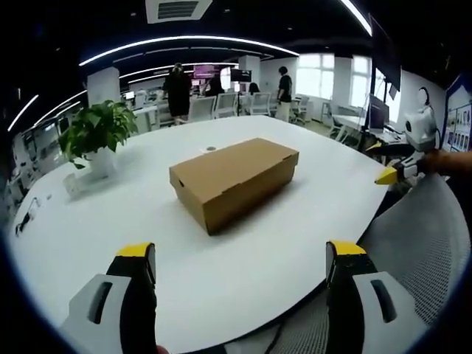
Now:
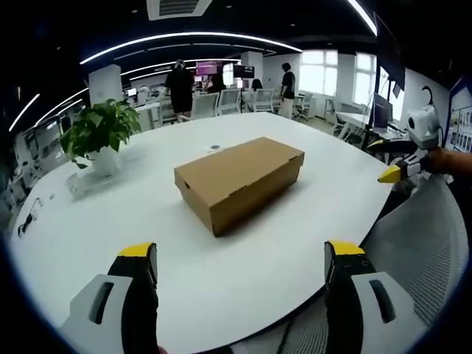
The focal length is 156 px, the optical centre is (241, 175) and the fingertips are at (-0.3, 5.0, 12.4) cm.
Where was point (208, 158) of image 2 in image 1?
[202, 158]
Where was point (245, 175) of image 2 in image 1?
[239, 174]
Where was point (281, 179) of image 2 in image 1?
[275, 178]
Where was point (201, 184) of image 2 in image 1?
[195, 182]
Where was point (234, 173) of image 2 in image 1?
[228, 172]
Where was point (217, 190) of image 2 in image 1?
[210, 188]
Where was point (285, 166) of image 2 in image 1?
[280, 165]
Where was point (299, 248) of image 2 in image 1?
[295, 247]
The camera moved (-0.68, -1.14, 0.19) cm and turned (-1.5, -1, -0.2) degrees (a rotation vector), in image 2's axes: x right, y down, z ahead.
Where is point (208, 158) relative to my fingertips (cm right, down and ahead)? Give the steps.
Match in image 1: (202, 158)
Lens distortion: small
With the camera's turn undone = (202, 158) rotated by (1.5, 1, 0.2) degrees = (205, 154)
Shift in y = 154 − 158 = -4 px, too small to triangulate
Estimated depth ≈ 36.2 cm
Right of the camera ≈ -7.9 cm
Down from the camera ≈ -3.9 cm
Offset = (right, down, depth) − fingertips = (-7.9, -3.9, 36.2) − (-0.3, 5.0, 12.4) = (-7.6, -8.9, 23.8) cm
Between the fingers? no
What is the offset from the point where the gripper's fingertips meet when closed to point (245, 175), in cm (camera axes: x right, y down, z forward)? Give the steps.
Match in image 1: (239, 174)
Lens distortion: small
With the camera's turn undone = (239, 174) rotated by (1.5, 1, 0.2) degrees = (242, 170)
Shift in y = 170 − 175 = -5 px, too small to triangulate
Estimated depth ≈ 30.4 cm
Right of the camera = (x − centre x) × depth ÷ focal length = (245 − 241) × 30.4 ÷ 156 = 0.8 cm
Down from the camera = (y − centre y) × depth ÷ focal length = (175 − 175) × 30.4 ÷ 156 = 0.0 cm
Offset = (right, down, depth) − fingertips = (0.8, 0.0, 30.4) − (-0.3, 5.0, 12.4) = (1.1, -5.0, 18.0) cm
Between the fingers? no
